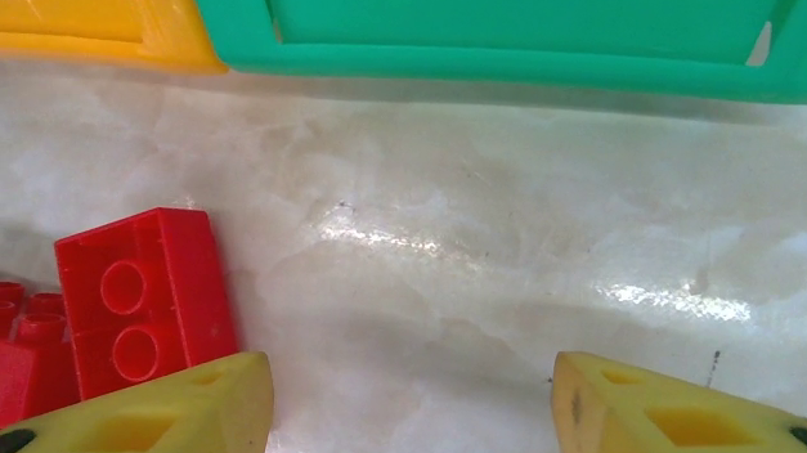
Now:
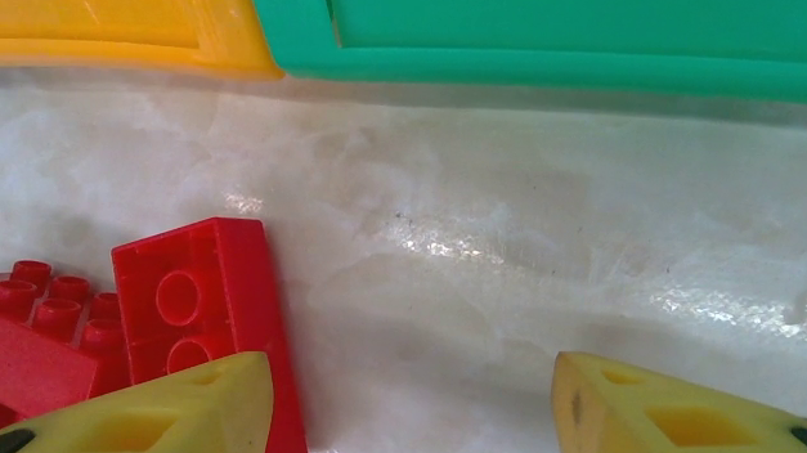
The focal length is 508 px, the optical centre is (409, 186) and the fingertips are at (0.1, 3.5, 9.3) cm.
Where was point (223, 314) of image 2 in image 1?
[168, 301]
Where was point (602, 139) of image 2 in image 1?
[530, 130]
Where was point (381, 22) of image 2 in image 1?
[319, 20]
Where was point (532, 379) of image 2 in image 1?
[468, 354]
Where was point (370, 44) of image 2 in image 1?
[310, 40]
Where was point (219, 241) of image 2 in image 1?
[163, 230]
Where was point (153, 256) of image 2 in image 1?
[97, 247]
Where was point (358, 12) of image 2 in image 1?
[298, 10]
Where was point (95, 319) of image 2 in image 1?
[32, 314]
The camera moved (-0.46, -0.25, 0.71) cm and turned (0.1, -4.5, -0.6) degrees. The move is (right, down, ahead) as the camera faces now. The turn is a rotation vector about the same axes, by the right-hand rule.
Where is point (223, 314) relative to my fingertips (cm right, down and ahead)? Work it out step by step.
In image 1: (168, 301)
Lens distortion: small
With the camera's turn undone = (168, 301) rotated by (-0.1, 4.5, 0.6) degrees = (214, 296)
Disparity in y = 296 − 314 = -18 px
Pixels from centre = 296 − 186 = 110 px
Depth = (focal length × move down − pixels from centre × move ahead) ÷ disparity = (508 × (-0.25) − 110 × 0.71) ÷ (-18) = (-127 − 78.1) ÷ (-18) = -205.1 ÷ (-18) = 11.4 cm
Right of the camera = (x − centre x) × depth ÷ focal length = (223 − 409) × 11.4 ÷ 508 = -4.2 cm
Down from the camera = (y − centre y) × depth ÷ focal length = (314 − 186) × 11.4 ÷ 508 = 2.9 cm
Offset = (right, down, depth) − fingertips = (-4.2, 2.9, 11.4) − (0.1, 3.5, 9.3) = (-4.3, -0.6, 2.1) cm
Would closing now pinch that exact spot? no
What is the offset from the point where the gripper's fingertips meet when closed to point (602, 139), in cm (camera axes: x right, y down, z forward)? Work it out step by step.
In image 1: (530, 130)
Lens distortion: small
With the camera's turn undone = (530, 130) rotated by (-0.1, 4.5, 0.6) degrees = (574, 131)
Disparity in x = 574 − 602 = -28 px
Pixels from centre = 574 − 409 = 165 px
Depth = (focal length × move right − pixels from centre × move ahead) ÷ disparity = (508 × (-0.46) − 165 × 0.71) ÷ (-28) = (-233.68 − 117.15) ÷ (-28) = -350.83 ÷ (-28) = 12.5 cm
Right of the camera = (x − centre x) × depth ÷ focal length = (602 − 409) × 12.5 ÷ 508 = 4.7 cm
Down from the camera = (y − centre y) × depth ÷ focal length = (139 − 186) × 12.5 ÷ 508 = -1.2 cm
Offset = (right, down, depth) − fingertips = (4.7, -1.2, 12.5) − (0.1, 3.5, 9.3) = (4.6, -4.7, 3.2) cm
Would closing now pinch that exact spot? no
